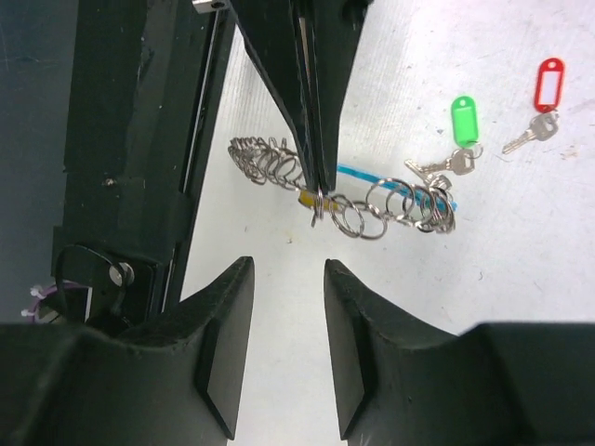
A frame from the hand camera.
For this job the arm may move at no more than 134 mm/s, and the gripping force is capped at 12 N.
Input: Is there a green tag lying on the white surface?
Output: Yes, near the keys.
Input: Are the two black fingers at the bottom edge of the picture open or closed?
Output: Open
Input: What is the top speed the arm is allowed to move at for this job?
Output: 134 mm/s
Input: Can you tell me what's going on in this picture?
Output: A black gripper reaches down to a coiled metal wire above a white surface, with tagged keys lying nearby and another pair of black fingers in the foreground.
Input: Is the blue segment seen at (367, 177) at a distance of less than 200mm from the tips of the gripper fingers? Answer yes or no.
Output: No.
